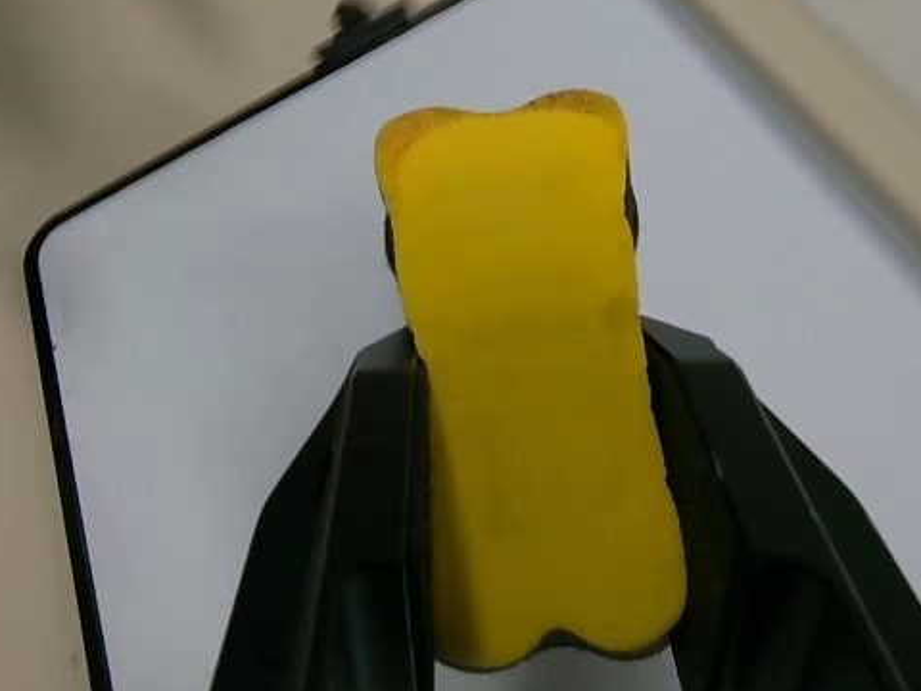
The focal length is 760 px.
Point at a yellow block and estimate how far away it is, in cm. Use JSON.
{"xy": [555, 540], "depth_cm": 7.4}
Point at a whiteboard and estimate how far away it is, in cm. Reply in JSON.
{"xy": [802, 290], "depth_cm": 16.3}
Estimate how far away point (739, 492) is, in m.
0.065
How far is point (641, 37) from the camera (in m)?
0.200
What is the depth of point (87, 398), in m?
0.195
